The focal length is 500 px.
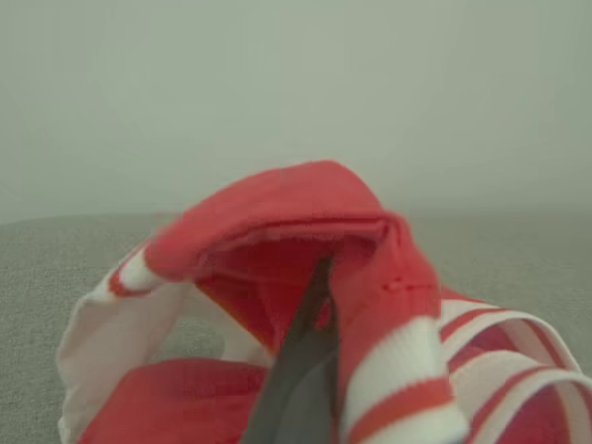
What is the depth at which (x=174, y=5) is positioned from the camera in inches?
16.64

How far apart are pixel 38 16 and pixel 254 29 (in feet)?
0.560

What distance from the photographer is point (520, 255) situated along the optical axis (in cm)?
35.3

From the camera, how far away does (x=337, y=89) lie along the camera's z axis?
498 millimetres

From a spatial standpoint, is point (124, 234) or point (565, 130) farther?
point (565, 130)

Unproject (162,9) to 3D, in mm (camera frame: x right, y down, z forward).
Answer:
(-111, -177, 422)

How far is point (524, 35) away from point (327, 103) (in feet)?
0.713

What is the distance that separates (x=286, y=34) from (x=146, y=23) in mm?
120

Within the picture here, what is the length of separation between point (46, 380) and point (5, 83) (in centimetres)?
30.8

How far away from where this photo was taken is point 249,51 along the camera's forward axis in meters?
0.460

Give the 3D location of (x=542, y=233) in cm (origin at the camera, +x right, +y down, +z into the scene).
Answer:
(20.1, 0.9, 39.1)

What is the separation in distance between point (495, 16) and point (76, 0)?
1.246 feet

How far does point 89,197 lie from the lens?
52.2 centimetres

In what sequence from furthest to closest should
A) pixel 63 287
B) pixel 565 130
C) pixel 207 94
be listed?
pixel 565 130 > pixel 207 94 > pixel 63 287

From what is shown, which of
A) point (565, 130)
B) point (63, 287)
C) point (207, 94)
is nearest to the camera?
point (63, 287)

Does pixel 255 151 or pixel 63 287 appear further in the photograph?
pixel 255 151

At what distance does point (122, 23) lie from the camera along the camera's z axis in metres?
0.423

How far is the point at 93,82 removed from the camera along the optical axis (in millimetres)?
449

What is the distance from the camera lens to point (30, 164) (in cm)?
48.5

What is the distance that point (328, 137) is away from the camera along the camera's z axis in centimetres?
53.0

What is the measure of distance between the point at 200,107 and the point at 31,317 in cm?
28.1

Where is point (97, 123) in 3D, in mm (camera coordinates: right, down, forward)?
(-183, -91, 473)
